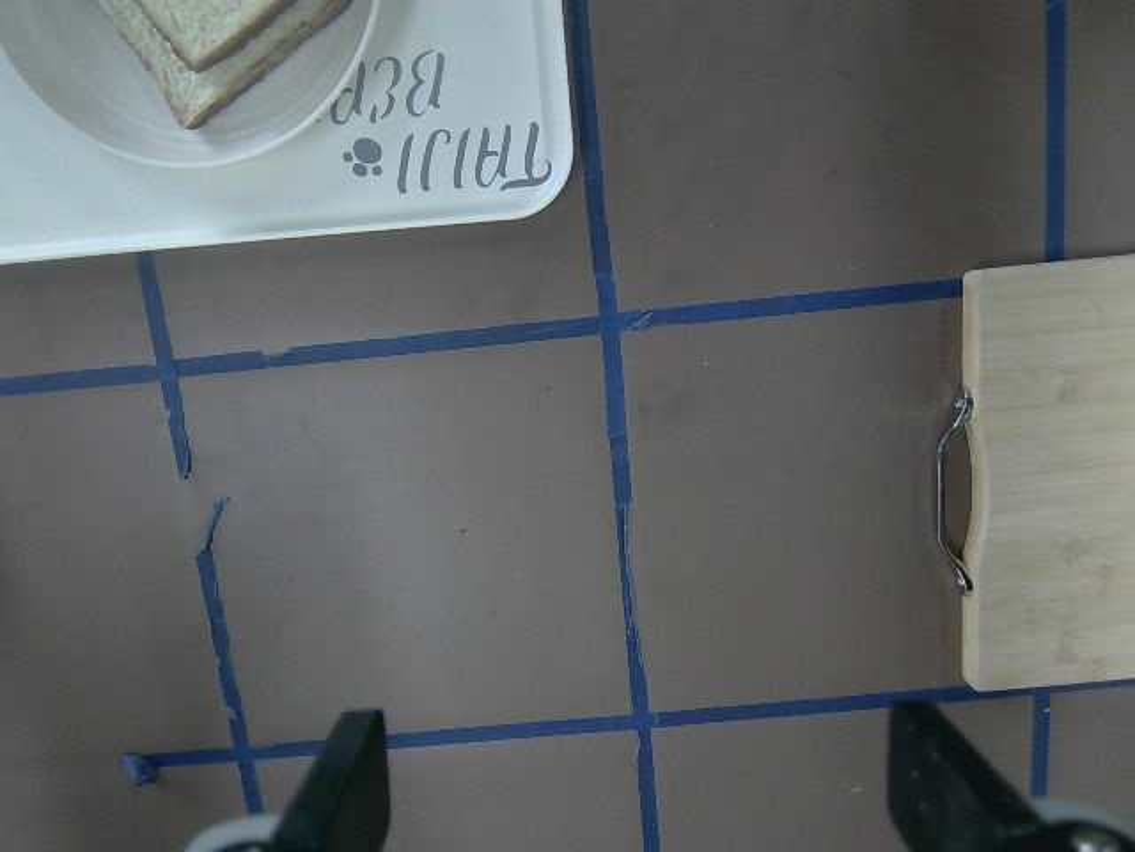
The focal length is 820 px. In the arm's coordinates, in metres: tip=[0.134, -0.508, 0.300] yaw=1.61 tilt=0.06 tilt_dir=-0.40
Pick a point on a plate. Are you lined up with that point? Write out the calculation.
Plate: at (64, 48)
Where the gripper would land: (609, 448)
Offset right in the picture ≈ -0.275 m
Offset up in the picture ≈ 0.214 m
Picture right, in the arm's axes = (cos(yaw), sin(yaw)) = (cos(1.61), sin(1.61)) = (-0.039, 0.999)
Picture up, in the arm's axes = (-sin(yaw), cos(yaw)) = (-0.999, -0.039)
Move = offset right × picture right + offset up × picture up = -0.275 × (-0.039, 0.999) + 0.214 × (-0.999, -0.039) = (-0.203, -0.283) m
New position = tip + move = (0.134, -0.508) + (-0.203, -0.283) = (-0.069, -0.791) m
Distance to move = √((-0.203)² + (-0.283)²) = 0.348 m
Lined up (within 0.02 m)? 0.348 ≥ 0.02, so no
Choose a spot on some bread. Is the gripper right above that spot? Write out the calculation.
Bread: at (195, 96)
Where the gripper would land: (609, 448)
Offset right in the picture ≈ -0.200 m
Offset up in the picture ≈ 0.184 m
Picture right, in the arm's axes = (cos(yaw), sin(yaw)) = (cos(1.61), sin(1.61)) = (-0.039, 0.999)
Picture up, in the arm's axes = (-sin(yaw), cos(yaw)) = (-0.999, -0.039)
Move = offset right × picture right + offset up × picture up = -0.200 × (-0.039, 0.999) + 0.184 × (-0.999, -0.039) = (-0.176, -0.207) m
New position = tip + move = (0.134, -0.508) + (-0.176, -0.207) = (-0.042, -0.715) m
Distance to move = √((-0.176)² + (-0.207)²) = 0.272 m
Lined up (within 0.02 m)? 0.272 ≥ 0.02, so no
